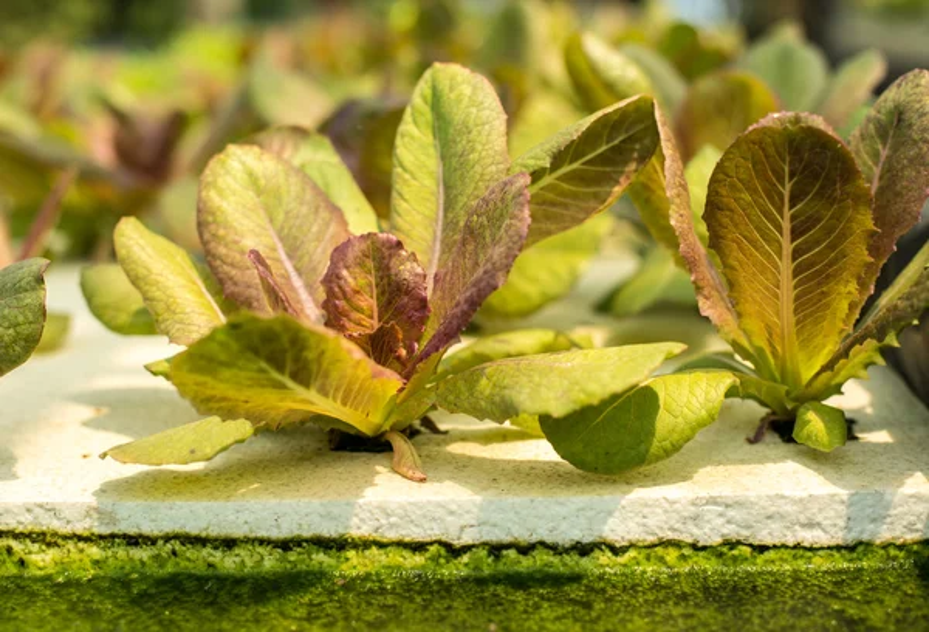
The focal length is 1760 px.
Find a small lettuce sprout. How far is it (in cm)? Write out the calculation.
Position in the image: (389, 288)
Opposite edges: (92, 302), (728, 377)
Size in the image = √((728 - 92)² + (377 - 302)²) = 640 px
Actual size ≈ 21.9 cm
Depth = focal length · actual size / size in the image = 1760 · 21.9 / 640 = 60.2 cm
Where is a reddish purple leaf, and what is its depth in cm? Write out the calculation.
Position in the image: (477, 261)
Opposite edges: (417, 363), (525, 174)
Size in the image = √((525 - 417)² + (363 - 174)²) = 218 px
Actual size ≈ 7.0 cm
Depth = focal length · actual size / size in the image = 1760 · 7.0 / 218 = 56.5 cm
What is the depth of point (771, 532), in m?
0.575
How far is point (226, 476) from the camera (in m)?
0.599
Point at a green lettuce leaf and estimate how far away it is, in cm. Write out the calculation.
Position in the image: (790, 242)
Opposite edges: (784, 115), (796, 384)
Size in the image = √((796 - 784)² + (384 - 115)²) = 269 px
Actual size ≈ 9.0 cm
Depth = focal length · actual size / size in the image = 1760 · 9.0 / 269 = 58.9 cm
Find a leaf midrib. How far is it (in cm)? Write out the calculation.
Position in the image: (787, 288)
Opposite edges: (787, 152), (793, 384)
Size in the image = √((793 - 787)² + (384 - 152)²) = 232 px
Actual size ≈ 8.1 cm
Depth = focal length · actual size / size in the image = 1760 · 8.1 / 232 = 61.4 cm
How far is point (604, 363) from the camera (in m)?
0.546
